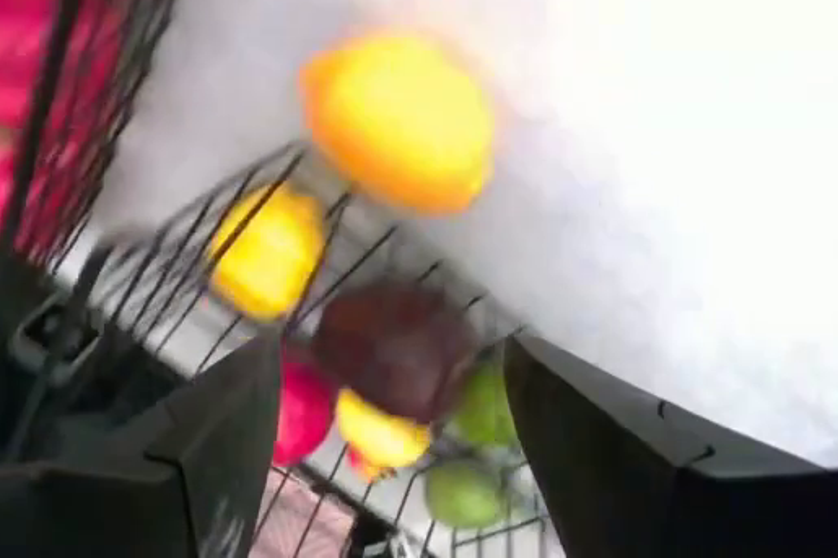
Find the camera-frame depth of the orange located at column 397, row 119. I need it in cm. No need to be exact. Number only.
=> 18
